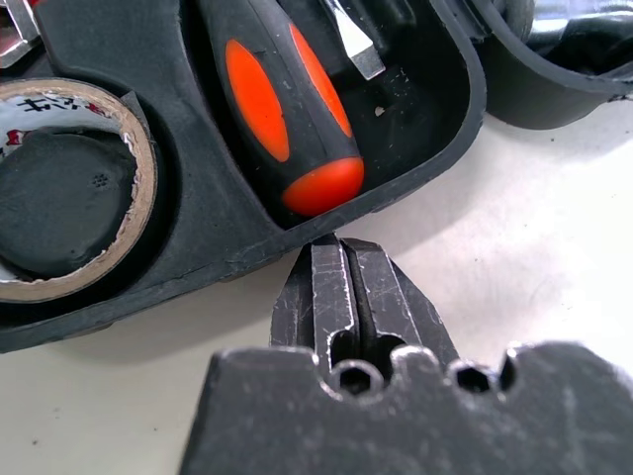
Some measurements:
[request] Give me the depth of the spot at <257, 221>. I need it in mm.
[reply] 96 mm.
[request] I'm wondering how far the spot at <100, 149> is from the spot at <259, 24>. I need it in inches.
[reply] Straight line: 2.1 in.
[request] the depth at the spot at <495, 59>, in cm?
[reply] Maybe 10.8 cm.
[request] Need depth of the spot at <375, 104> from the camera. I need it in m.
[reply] 0.120 m.
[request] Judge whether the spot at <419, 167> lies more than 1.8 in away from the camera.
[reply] Yes
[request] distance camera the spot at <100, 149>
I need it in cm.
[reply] Roughly 10.4 cm from the viewpoint.
